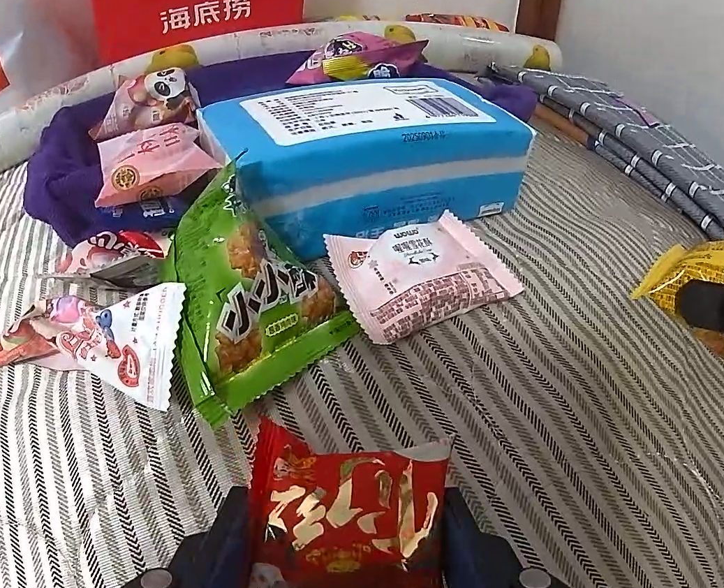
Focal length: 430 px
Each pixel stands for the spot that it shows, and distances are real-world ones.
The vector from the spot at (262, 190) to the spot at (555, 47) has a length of 0.62 m.
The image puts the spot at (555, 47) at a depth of 0.54 m.
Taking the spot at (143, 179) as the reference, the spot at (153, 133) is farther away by 0.03 m.
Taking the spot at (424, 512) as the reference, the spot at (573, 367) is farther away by 0.07 m.
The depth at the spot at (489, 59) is 0.51 m.
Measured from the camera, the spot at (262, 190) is 0.16 m away.
